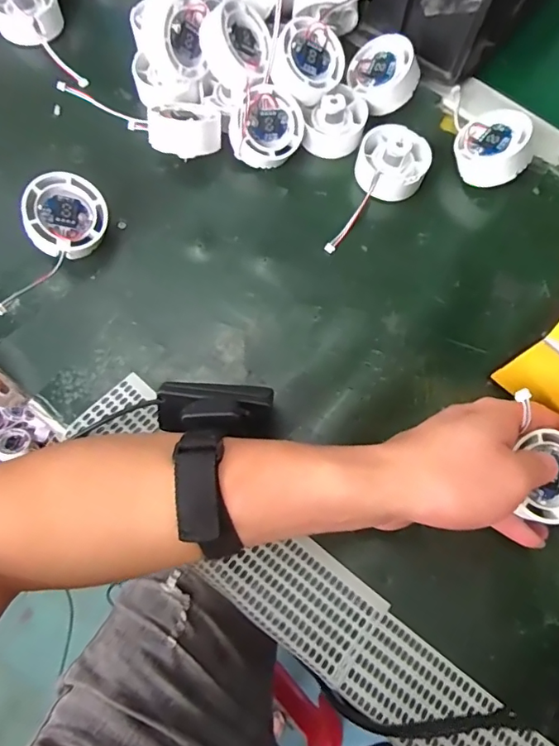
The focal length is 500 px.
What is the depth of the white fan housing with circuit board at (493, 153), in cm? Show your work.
Edges: (452, 148), (532, 148)
True size ≈ 6.2 cm
Apparent size = 532 - 452 = 80 px
Depth = focal length * true size / apparent size = 500 * 6.2 / 80 = 38.8 cm
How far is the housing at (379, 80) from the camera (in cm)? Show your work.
Edges: (349, 87), (410, 42)
True size ≈ 6.2 cm
Apparent size = sqrt((410 - 349)^2 + (87 - 42)^2) = 76 px
Depth = focal length * true size / apparent size = 500 * 6.2 / 76 = 40.8 cm
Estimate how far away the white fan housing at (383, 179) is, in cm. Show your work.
Edges: (378, 125), (333, 252)
True size ≈ 10.4 cm
Apparent size = sqrt((378 - 333)^2 + (252 - 125)^2) = 135 px
Depth = focal length * true size / apparent size = 500 * 10.4 / 135 = 38.5 cm
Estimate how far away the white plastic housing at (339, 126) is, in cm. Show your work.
Edges: (338, 85), (338, 159)
True size ≈ 5.9 cm
Apparent size = 159 - 85 = 74 px
Depth = focal length * true size / apparent size = 500 * 5.9 / 74 = 39.9 cm
